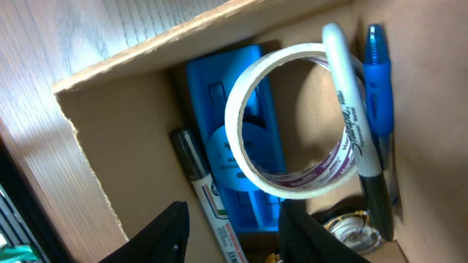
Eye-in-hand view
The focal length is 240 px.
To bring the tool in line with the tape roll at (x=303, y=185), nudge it right.
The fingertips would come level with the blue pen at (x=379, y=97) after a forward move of 4.3 centimeters.
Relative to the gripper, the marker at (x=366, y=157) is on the right.
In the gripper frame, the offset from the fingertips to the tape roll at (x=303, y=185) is 4.4 centimeters right, 2.2 centimeters down and 4.9 centimeters forward.
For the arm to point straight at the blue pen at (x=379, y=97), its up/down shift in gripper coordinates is 3.7 centimeters up.
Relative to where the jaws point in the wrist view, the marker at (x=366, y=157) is 0.3 centimeters up.
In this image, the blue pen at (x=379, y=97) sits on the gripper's right.
